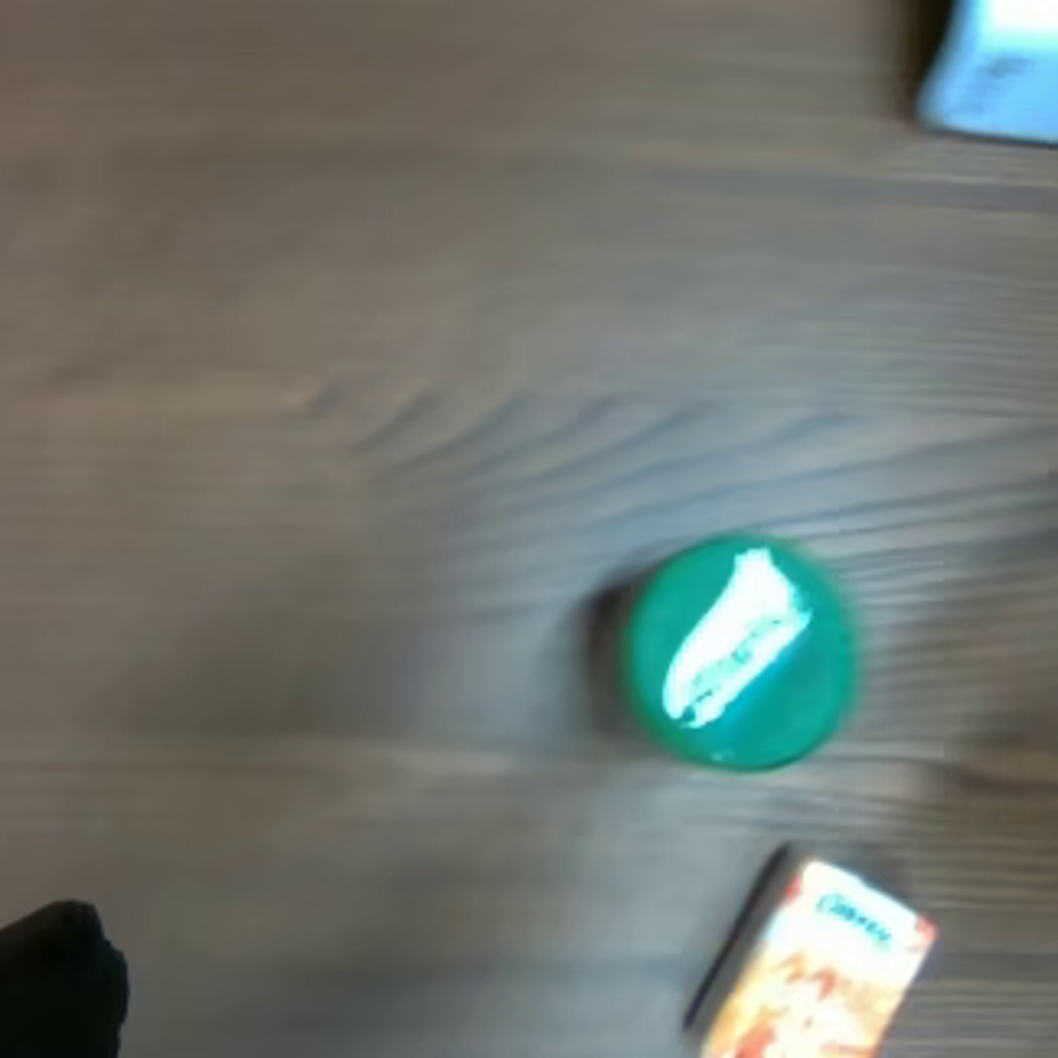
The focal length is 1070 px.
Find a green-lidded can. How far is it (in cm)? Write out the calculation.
Location: (736, 638)
Opposite edges: (618, 653), (857, 653)
Apparent span = 857 − 618 = 239 px
Physical span ≈ 6.6 cm
Depth = focal length × physical span ÷ apparent span = 1070 × 6.6 ÷ 239 = 29.5 cm
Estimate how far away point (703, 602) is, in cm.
28.6
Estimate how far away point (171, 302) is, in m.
0.360
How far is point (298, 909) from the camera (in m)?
0.347
